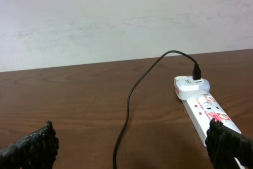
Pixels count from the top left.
| fingertip-to-white socket strip located at (211,110) lateral offset | Right: 16.2 centimetres |
| remaining stroke from the jaw tips to the white socket strip located at (211,110) | 18.2 centimetres |
| the white adapter located at (192,86) from gripper fingertips | 27.2 centimetres |
